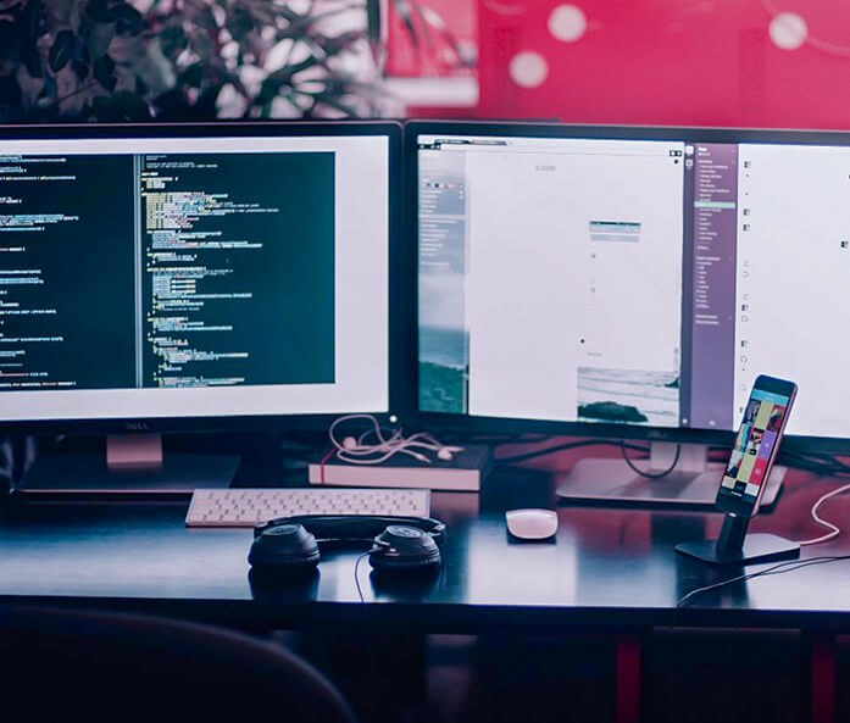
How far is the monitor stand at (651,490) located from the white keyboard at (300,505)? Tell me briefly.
The distance is about 41 cm.
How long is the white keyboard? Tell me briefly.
I'd say 27 cm.
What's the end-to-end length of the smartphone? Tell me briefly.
I'd say 15 cm.
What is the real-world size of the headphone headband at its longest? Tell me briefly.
It's 20 cm long.
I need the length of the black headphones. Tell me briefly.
close to 19 cm
